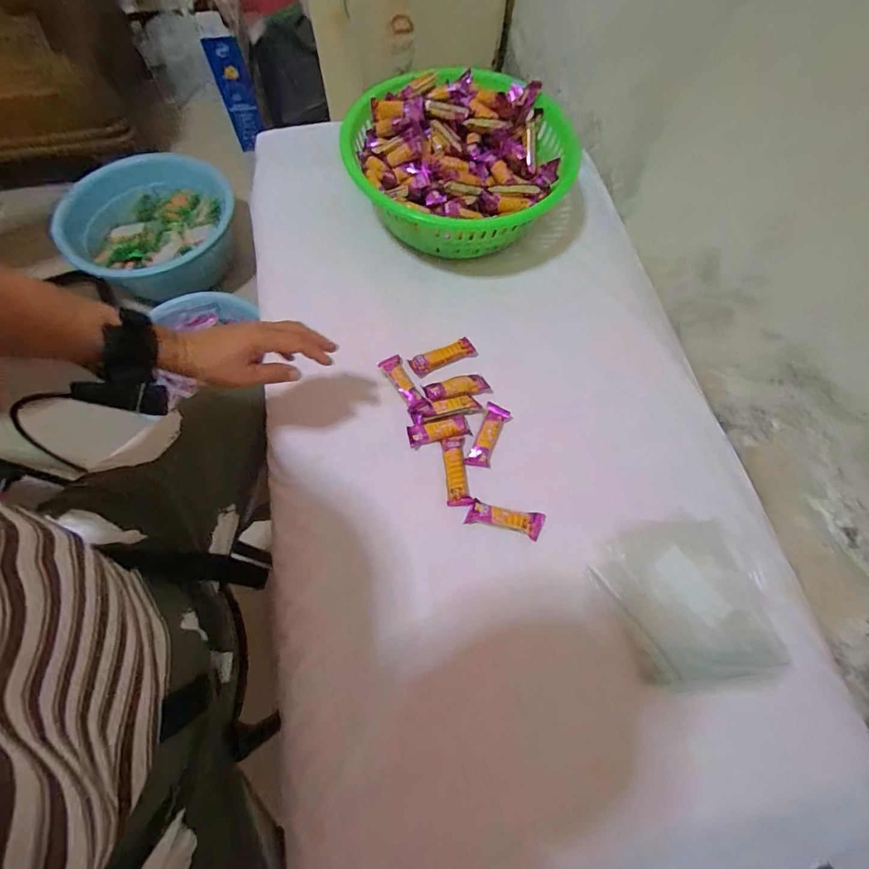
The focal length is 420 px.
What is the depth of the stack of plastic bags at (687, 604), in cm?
46.6
